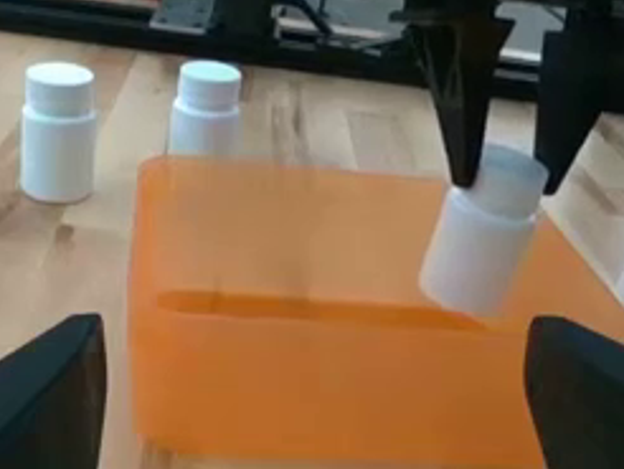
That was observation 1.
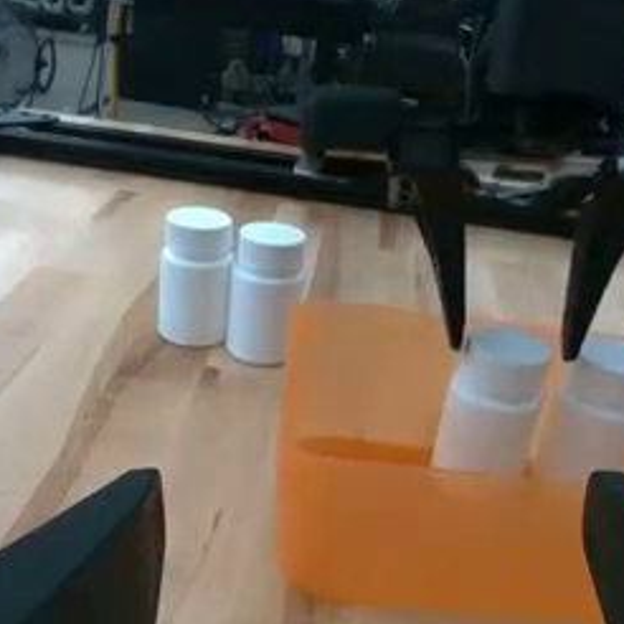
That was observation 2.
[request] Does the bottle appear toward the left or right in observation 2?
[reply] Left.
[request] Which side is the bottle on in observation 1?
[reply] Left.
